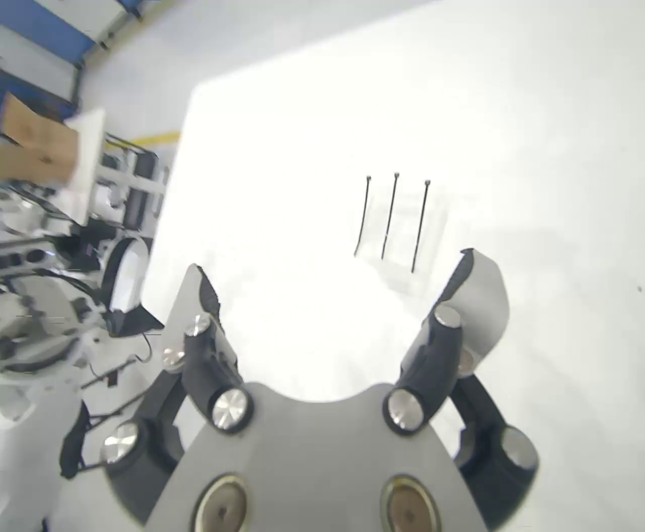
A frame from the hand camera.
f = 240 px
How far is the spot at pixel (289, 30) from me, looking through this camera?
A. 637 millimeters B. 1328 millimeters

B

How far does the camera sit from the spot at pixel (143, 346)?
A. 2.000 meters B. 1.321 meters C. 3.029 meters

A

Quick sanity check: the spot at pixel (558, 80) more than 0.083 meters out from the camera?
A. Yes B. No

A

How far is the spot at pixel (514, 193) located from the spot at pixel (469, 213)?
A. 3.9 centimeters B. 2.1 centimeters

A

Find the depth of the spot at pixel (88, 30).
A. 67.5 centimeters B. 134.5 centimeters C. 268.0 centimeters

C

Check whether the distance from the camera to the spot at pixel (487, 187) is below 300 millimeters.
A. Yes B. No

A

